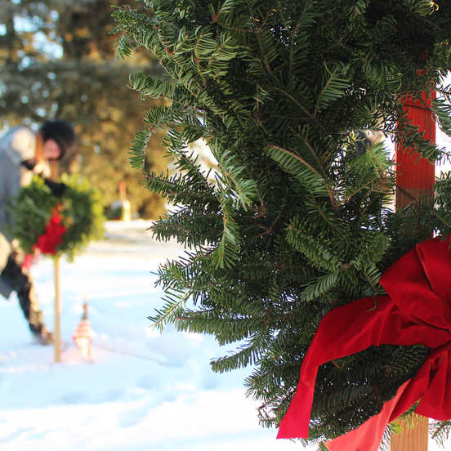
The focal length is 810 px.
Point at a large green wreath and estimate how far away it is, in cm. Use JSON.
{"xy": [67, 210], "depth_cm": 433.9}
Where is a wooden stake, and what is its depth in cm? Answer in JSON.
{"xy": [57, 312], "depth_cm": 433.6}
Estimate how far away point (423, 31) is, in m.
2.042
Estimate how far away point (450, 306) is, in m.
2.046
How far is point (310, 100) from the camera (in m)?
1.981
